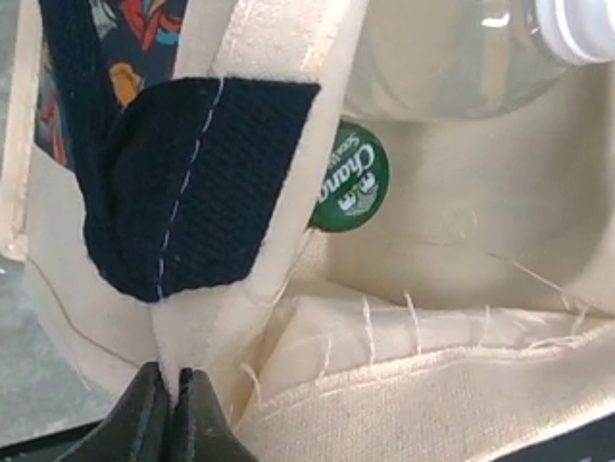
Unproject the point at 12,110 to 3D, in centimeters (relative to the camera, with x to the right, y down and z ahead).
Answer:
(-12.1, -4.9, 30.0)

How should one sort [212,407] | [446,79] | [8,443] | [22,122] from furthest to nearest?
1. [8,443]
2. [22,122]
3. [446,79]
4. [212,407]

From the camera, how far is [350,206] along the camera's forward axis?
0.189 metres

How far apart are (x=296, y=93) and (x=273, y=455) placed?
7.0 cm

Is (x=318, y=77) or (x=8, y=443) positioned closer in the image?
(x=318, y=77)

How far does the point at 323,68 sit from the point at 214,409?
0.183ft

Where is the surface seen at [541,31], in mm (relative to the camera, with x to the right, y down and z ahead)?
(51, -44, 180)

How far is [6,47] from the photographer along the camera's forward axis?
0.297m

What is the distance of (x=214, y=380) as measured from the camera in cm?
13.8

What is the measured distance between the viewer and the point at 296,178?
0.129 m

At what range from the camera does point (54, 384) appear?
0.331m

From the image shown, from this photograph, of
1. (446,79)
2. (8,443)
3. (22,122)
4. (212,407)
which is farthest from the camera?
(8,443)

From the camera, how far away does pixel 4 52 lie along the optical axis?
0.297m

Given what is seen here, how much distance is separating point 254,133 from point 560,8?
0.090 meters

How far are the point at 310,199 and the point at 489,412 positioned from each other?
66 mm

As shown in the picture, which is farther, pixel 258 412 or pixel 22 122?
pixel 22 122

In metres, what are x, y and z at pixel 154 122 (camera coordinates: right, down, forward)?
(-0.024, -0.017, 0.116)

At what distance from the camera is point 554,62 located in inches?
7.37

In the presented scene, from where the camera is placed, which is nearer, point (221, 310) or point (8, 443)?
point (221, 310)

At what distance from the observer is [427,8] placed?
7.70 inches

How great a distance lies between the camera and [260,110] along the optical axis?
0.117 m

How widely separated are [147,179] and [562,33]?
0.106m

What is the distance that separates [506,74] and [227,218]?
0.103m
